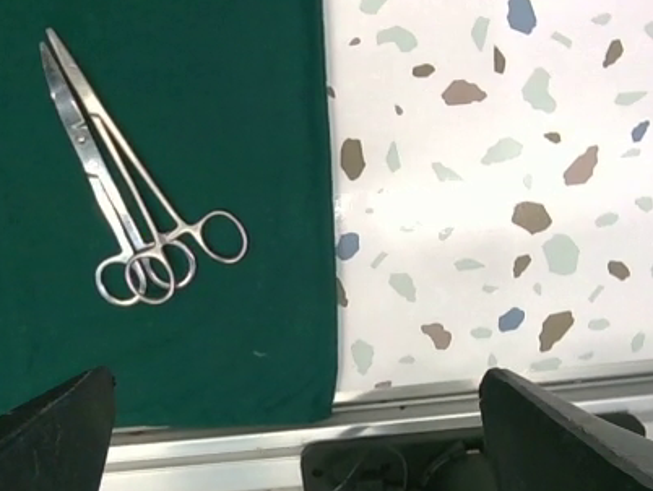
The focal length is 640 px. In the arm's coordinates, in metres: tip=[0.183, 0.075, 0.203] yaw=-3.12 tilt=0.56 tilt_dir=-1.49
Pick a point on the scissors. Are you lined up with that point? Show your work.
Scissors: pixel (150, 277)
Going straight down, the gripper lands at: (312, 226)
Error right in the picture ~ -0.087 m
Error up in the picture ~ -0.028 m
Picture right, in the arm's axes = (cos(yaw), sin(yaw)) = (cos(-3.12), sin(-3.12)) = (-1.000, -0.022)
Picture up, in the arm's axes = (-sin(yaw), cos(yaw)) = (0.022, -1.000)
Move = error right * picture right + error up * picture up = -0.087 * (-1.000, -0.022) + (-0.028) * (0.022, -1.000) = (0.086, 0.030) m
New position = tip + move = (0.183, 0.075) + (0.086, 0.030) = (0.269, 0.105) m
Distance to move = sqrt(0.086**2 + 0.030**2) = 0.091 m
Lined up (within 0.02 m)? 0.091 >= 0.02, so no
